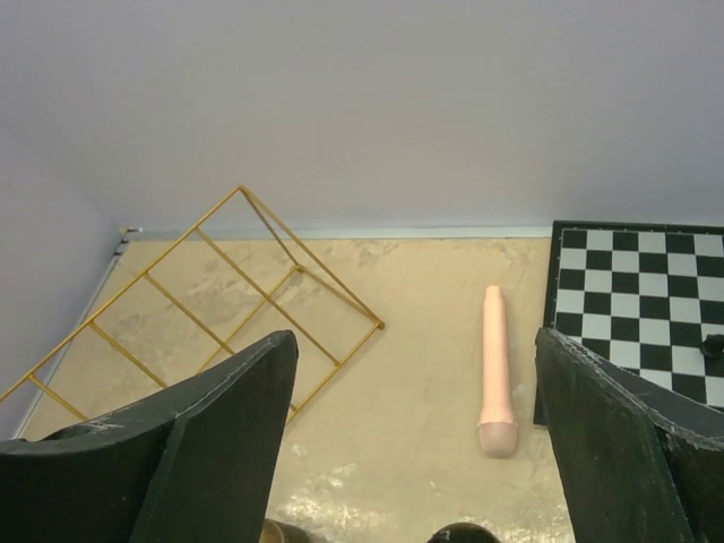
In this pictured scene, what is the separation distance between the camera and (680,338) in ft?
1.88

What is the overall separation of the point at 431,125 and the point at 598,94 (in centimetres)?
21.5

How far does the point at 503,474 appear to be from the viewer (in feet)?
1.88

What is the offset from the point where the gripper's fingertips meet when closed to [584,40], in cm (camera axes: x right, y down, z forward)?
(22.7, -28.1, 36.5)

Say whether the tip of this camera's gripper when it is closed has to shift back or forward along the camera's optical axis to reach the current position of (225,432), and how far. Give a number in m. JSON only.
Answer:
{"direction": "back", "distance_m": 0.053}

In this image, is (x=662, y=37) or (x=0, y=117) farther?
(x=0, y=117)

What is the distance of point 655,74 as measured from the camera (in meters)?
0.52

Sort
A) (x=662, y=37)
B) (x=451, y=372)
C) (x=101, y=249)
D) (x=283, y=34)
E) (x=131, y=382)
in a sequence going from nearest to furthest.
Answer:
(x=662, y=37) < (x=283, y=34) < (x=451, y=372) < (x=131, y=382) < (x=101, y=249)

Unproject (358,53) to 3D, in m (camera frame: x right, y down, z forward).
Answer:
(-0.003, -0.263, 0.601)

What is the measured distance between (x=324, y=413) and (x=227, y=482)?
2.042 feet

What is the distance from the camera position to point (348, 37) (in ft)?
1.92

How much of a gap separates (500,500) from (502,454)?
2.11 inches

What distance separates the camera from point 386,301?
30.16 inches

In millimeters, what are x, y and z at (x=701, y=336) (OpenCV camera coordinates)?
(423, 81, 564)

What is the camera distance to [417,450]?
0.62 m

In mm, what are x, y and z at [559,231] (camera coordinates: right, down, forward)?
(298, -61, 714)

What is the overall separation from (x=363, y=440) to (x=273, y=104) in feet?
1.56

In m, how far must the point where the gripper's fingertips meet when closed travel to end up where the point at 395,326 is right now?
0.59

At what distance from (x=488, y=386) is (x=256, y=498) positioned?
0.53 m

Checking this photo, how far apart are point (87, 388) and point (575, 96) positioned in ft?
2.84

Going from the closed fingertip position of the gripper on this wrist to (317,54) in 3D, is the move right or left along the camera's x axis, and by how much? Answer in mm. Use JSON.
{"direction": "left", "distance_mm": 68}

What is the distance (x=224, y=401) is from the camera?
0.10 metres

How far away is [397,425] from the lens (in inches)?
25.66

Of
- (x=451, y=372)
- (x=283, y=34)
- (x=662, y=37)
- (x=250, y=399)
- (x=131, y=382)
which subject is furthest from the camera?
(x=131, y=382)

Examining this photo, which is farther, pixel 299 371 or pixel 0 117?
pixel 0 117

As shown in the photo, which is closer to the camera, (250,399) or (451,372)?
(250,399)

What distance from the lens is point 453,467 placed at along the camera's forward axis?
598 mm
